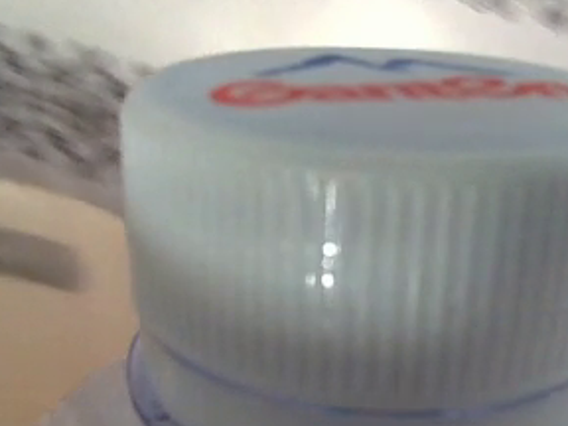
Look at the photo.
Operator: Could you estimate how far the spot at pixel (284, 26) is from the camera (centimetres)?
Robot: About 37.4 centimetres
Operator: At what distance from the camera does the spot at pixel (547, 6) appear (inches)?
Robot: About 13.3 inches
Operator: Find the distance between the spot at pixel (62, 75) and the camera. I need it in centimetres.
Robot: About 41.4 centimetres
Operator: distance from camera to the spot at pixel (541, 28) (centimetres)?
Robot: About 34.1 centimetres
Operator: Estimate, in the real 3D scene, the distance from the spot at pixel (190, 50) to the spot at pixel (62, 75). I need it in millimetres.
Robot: About 72 millimetres
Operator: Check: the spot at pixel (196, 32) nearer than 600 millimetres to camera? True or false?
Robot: True
